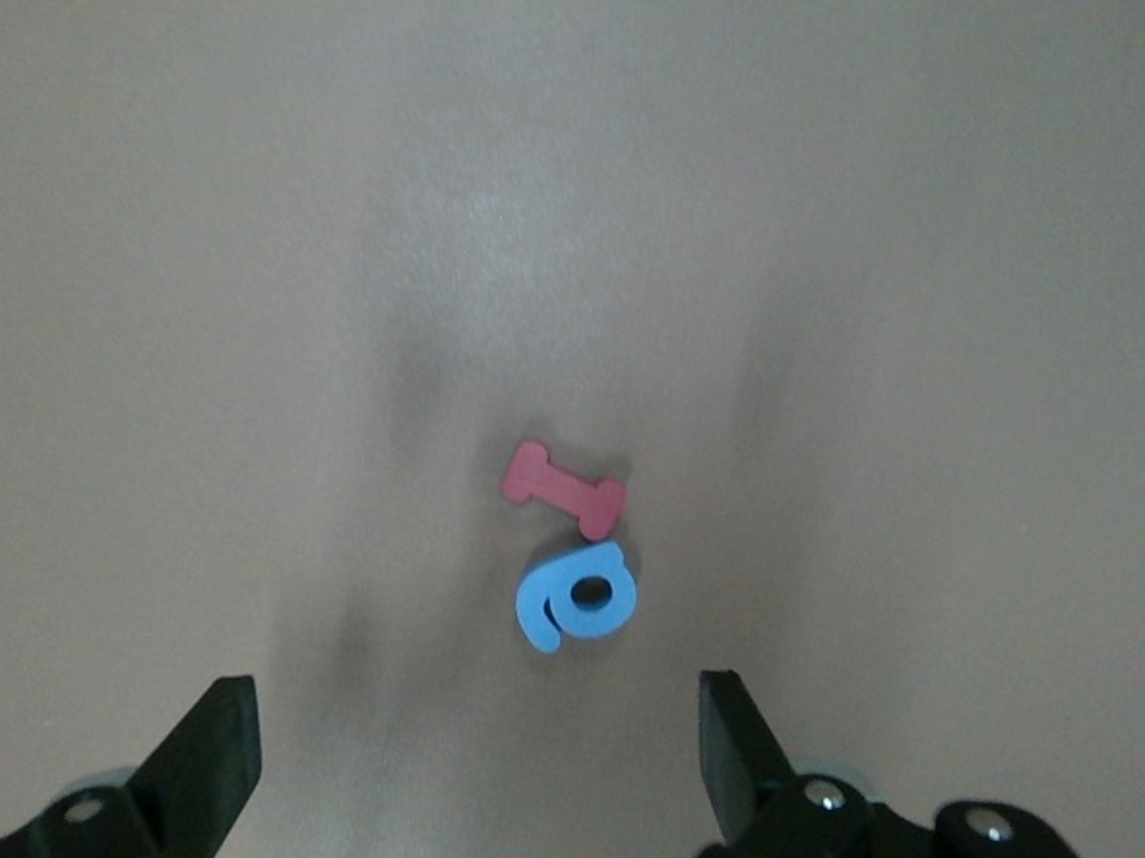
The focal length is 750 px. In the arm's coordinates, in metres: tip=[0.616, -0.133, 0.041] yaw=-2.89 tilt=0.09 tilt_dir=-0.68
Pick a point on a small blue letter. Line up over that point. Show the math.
Small blue letter: pixel (578, 597)
Where the gripper would land: (498, 616)
Error right in the image ≈ 0.023 m
Error up in the image ≈ 0.005 m
Image right, in the arm's axes = (cos(yaw), sin(yaw)) = (cos(-2.89), sin(-2.89)) = (-0.969, -0.249)
Image up, in the arm's axes = (-sin(yaw), cos(yaw)) = (0.249, -0.969)
Move = error right × image right + error up × image up = 0.023 × (-0.969, -0.249) + 0.005 × (0.249, -0.969) = (-0.021, -0.011) m
New position = tip + move = (0.616, -0.133) + (-0.021, -0.011) = (0.595, -0.144) m
Distance to move = √((-0.021)² + (-0.011)²) = 0.024 m
Lined up to begin with (within 0.02 m)? 0.024 ≥ 0.02, so no
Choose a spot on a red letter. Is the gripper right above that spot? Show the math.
Red letter: pixel (562, 487)
Where the gripper would land: (498, 616)
Error right in the image ≈ 0.019 m
Error up in the image ≈ 0.037 m
Image right, in the arm's axes = (cos(yaw), sin(yaw)) = (cos(-2.89), sin(-2.89)) = (-0.969, -0.249)
Image up, in the arm's axes = (-sin(yaw), cos(yaw)) = (0.249, -0.969)
Move = error right × image right + error up × image up = 0.019 × (-0.969, -0.249) + 0.037 × (0.249, -0.969) = (-0.009, -0.041) m
New position = tip + move = (0.616, -0.133) + (-0.009, -0.041) = (0.607, -0.174) m
Distance to move = √((-0.009)² + (-0.041)²) = 0.042 m
Lined up (within 0.02 m)? 0.042 ≥ 0.02, so no
